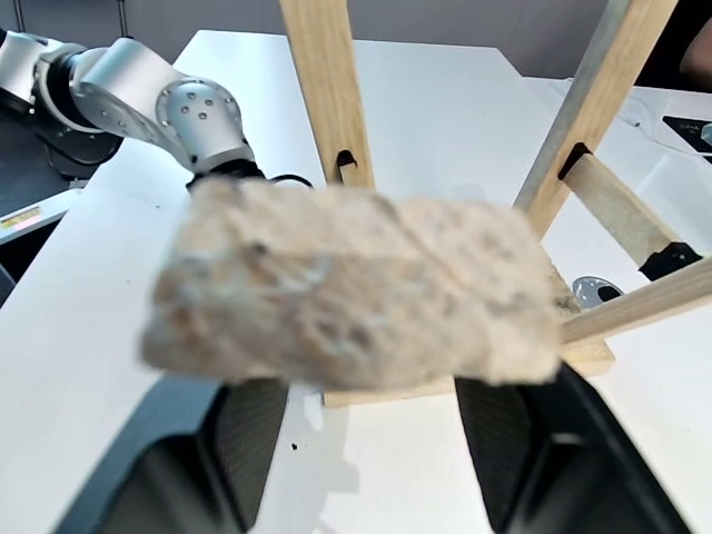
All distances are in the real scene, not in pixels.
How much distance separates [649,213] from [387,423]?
0.707 ft

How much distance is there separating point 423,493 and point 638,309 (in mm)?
174

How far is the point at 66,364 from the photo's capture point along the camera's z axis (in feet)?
0.892

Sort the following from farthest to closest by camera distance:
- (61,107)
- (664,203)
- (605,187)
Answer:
1. (664,203)
2. (61,107)
3. (605,187)

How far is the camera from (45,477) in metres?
0.223

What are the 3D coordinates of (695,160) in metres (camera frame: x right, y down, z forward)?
(0.535, -0.196, 0.528)

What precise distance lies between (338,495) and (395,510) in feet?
0.127

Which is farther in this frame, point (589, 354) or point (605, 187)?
point (589, 354)

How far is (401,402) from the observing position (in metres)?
0.268

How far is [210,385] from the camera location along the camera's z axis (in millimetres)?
62

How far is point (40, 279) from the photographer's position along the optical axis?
1.049 ft

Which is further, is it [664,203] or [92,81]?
[664,203]

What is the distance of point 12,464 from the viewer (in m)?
0.227

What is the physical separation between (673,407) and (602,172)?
0.703ft

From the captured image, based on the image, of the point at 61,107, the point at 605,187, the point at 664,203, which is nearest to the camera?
the point at 605,187

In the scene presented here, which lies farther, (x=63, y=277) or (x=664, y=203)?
(x=664, y=203)

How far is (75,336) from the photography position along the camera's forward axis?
28.7cm

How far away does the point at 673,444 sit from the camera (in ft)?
0.852

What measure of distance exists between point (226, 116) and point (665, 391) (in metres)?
0.431

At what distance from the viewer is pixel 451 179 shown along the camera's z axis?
44.9cm

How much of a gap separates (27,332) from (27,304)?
0.032 metres

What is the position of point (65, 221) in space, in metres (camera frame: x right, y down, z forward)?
(-0.320, -0.067, 0.366)

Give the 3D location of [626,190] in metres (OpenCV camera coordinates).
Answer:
(0.159, -0.056, 0.202)
